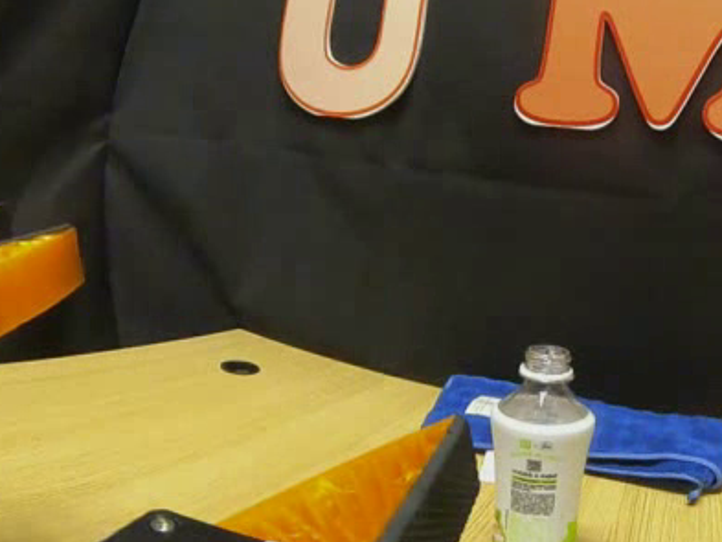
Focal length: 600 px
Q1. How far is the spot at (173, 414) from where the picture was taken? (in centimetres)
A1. 66.2 cm.

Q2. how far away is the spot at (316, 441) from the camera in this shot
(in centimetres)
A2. 63.3 cm.

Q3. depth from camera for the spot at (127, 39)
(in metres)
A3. 1.087 m.

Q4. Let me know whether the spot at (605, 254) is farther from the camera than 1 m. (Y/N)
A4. N.

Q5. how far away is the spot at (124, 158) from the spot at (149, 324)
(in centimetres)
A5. 34.0 cm.

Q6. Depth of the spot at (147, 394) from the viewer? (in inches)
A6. 27.9 in.

